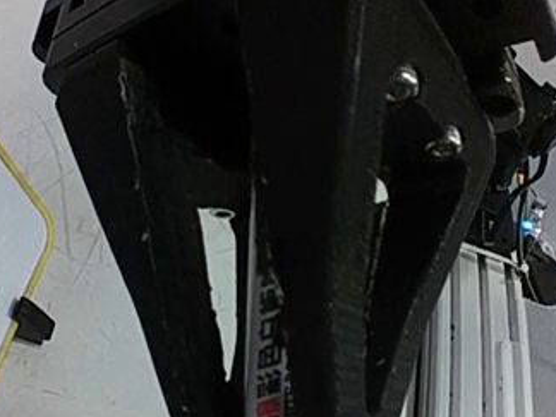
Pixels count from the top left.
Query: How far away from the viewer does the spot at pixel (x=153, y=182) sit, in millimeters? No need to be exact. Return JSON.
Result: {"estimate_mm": 91}
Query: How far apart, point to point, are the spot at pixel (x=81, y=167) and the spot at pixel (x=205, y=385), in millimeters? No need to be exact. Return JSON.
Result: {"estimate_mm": 42}
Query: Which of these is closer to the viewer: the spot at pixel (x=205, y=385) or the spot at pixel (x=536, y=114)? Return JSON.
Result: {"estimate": "spot at pixel (x=205, y=385)"}
